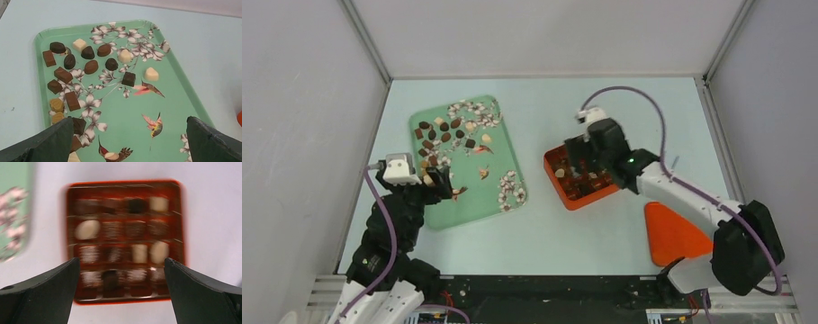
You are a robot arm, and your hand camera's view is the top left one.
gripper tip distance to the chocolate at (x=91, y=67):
33.9 cm
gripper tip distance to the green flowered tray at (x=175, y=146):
27.5 cm
